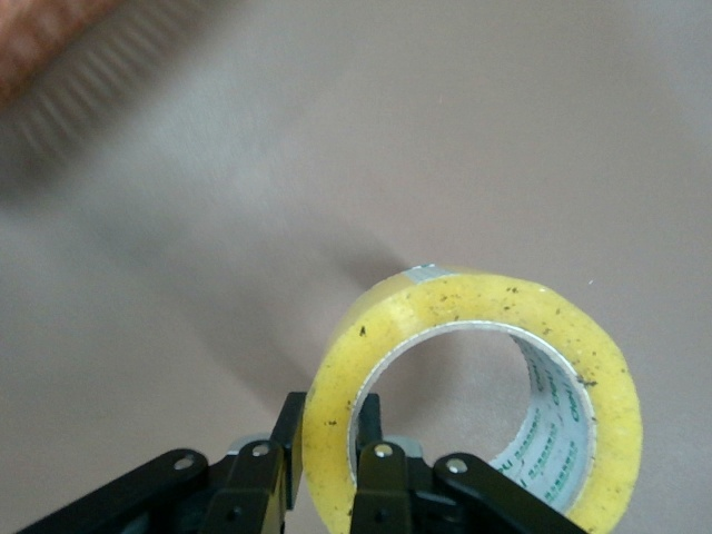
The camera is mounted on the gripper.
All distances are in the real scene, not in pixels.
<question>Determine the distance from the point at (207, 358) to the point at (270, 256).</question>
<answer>72 millimeters</answer>
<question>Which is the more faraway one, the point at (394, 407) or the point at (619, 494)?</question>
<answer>the point at (394, 407)</answer>
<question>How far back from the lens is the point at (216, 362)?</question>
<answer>258 millimeters</answer>
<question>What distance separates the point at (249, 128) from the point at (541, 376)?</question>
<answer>222 millimeters</answer>
